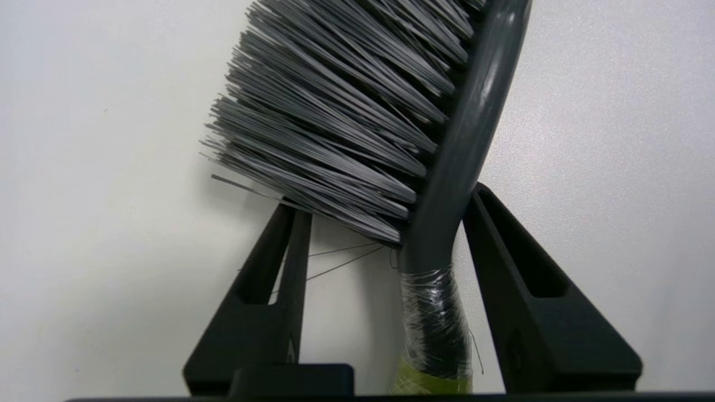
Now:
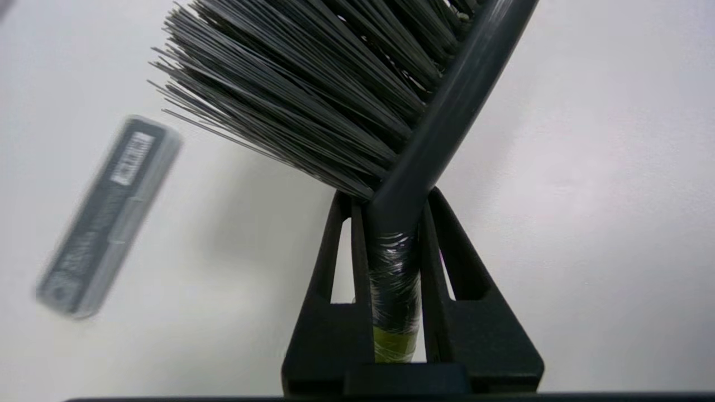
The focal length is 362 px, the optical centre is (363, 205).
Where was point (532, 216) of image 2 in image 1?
[520, 176]
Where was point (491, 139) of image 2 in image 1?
hidden
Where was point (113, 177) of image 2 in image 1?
out of view
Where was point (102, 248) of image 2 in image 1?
out of view
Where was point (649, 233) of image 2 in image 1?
[677, 189]
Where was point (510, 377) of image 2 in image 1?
on the gripper
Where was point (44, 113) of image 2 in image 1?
out of view
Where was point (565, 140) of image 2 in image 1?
[562, 58]
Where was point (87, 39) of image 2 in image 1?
out of view
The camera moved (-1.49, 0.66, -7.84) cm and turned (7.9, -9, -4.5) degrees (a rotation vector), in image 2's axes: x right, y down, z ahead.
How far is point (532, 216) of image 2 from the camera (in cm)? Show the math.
Same point in image 1: (520, 176)
Lens distortion: small
Corrected for the turn = (520, 176) rotated by (-7.9, 9, 4.5) degrees = (593, 242)
Parallax in x = 593 − 532 = 61 px
Pixels from centre = 593 − 363 = 230 px
Depth = (focal length × move right − pixels from centre × move ahead) ÷ parallax = (362 × (-1.49) − 230 × (-7.84)) ÷ 61 = (-539.38 − (-1803.2)) ÷ 61 = 1263.82 ÷ 61 = 20.7 cm
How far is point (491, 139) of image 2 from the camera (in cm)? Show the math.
Same point in image 1: hidden, so can't triangulate
Depth ≈ 21.9 cm
